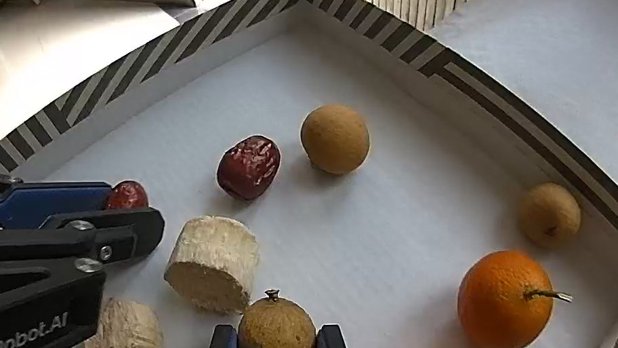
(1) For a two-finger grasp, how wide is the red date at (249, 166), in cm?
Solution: 2.1 cm
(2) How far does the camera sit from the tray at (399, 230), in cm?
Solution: 15.2 cm
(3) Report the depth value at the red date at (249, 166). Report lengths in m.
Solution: 0.157 m
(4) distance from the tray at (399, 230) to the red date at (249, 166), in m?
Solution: 0.062 m
